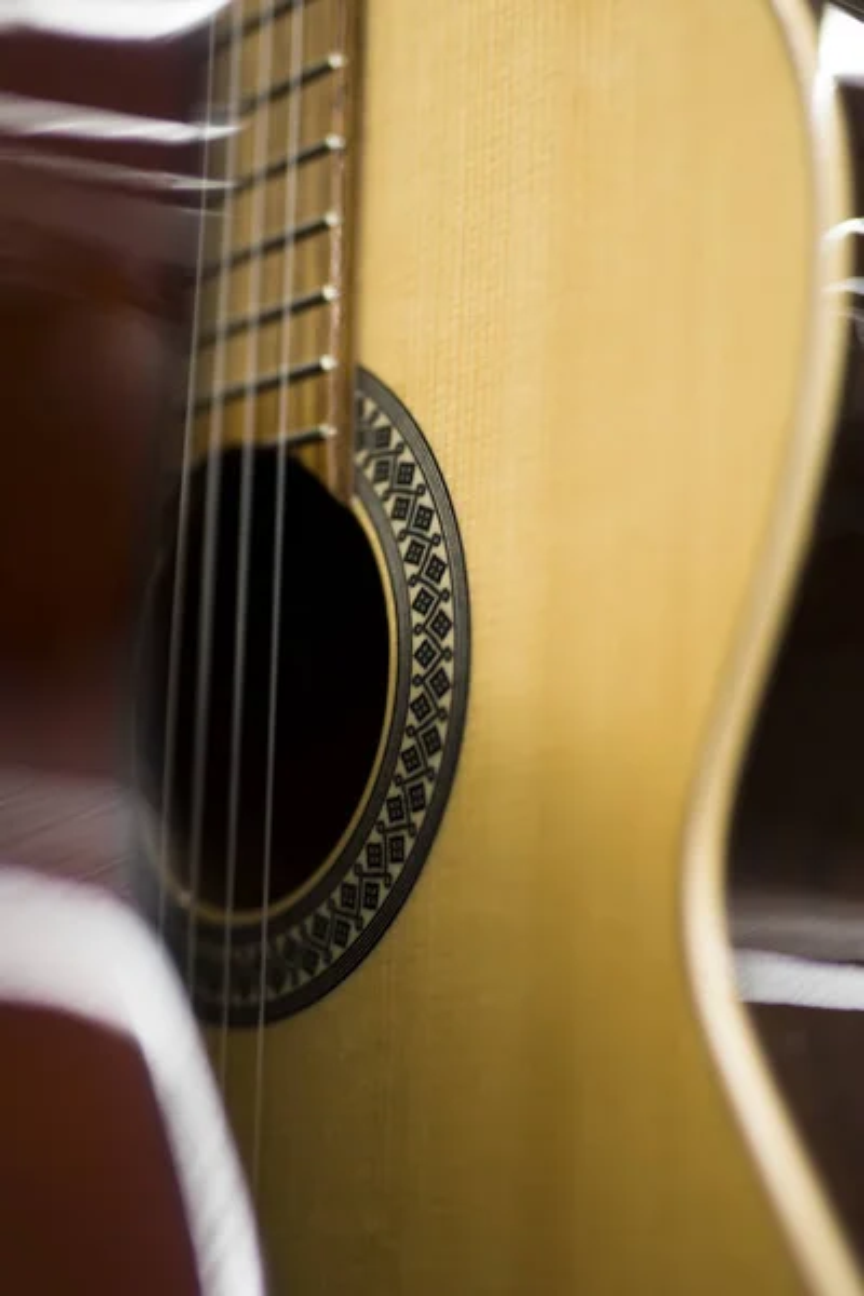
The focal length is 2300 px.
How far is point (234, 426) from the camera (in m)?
0.411
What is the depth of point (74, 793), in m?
0.380
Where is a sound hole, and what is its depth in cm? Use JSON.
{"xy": [301, 698], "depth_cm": 43.7}
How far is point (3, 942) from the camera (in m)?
0.363
